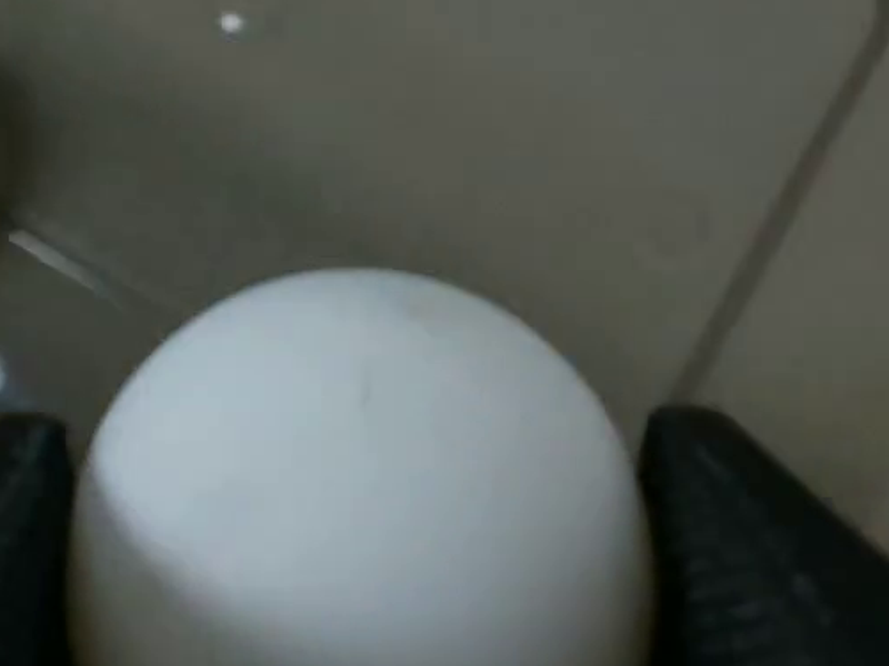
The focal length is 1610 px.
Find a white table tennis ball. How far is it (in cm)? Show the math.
Position in the image: (355, 553)
Endpoints: (78, 497), (639, 497)
Size in the image = 639 − 78 = 561 px
True size ≈ 3.6 cm
Depth = focal length × true size ÷ size in the image = 1610 × 3.6 ÷ 561 = 10.3 cm
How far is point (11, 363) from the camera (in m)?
0.246
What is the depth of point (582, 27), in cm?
23.4
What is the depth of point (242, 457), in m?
0.099
